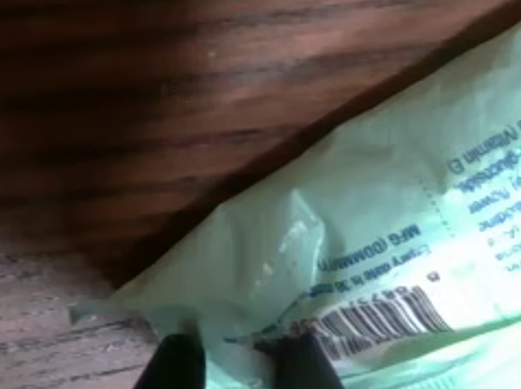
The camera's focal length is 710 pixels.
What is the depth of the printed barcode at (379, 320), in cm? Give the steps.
Real size ≈ 1.5 cm
Edge pixels: (318, 337), (434, 306)
Apparent size = √((434 - 318)² + (337 - 306)²) = 120 px
Depth = focal length × real size / apparent size = 710 × 1.5 / 120 = 8.9 cm
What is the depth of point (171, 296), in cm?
9.0
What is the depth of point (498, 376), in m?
0.089
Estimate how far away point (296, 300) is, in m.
0.088
